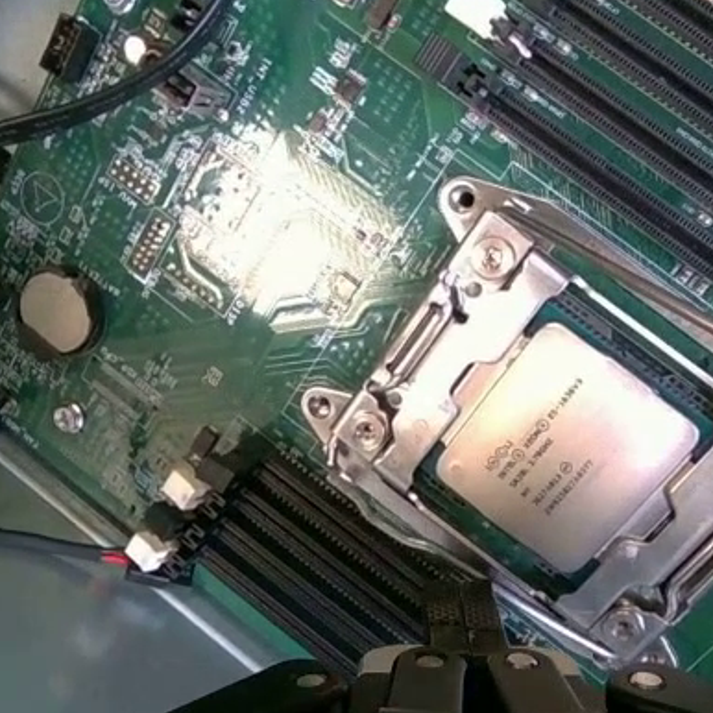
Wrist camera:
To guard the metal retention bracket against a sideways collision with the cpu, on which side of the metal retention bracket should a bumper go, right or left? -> right
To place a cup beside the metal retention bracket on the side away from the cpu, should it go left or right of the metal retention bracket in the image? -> left
